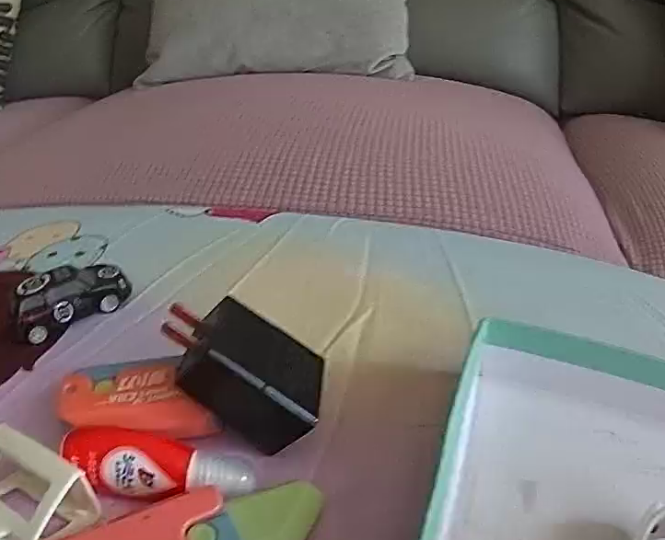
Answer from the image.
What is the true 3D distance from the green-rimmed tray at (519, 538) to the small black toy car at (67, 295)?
Approx. 25.0 cm.

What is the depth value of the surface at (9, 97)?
Approx. 100.5 cm.

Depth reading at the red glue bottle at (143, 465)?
Approx. 19.0 cm.

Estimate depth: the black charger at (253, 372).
Approx. 20.4 cm.

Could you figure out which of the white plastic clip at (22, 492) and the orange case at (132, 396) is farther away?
The orange case.

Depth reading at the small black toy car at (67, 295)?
Approx. 28.4 cm.

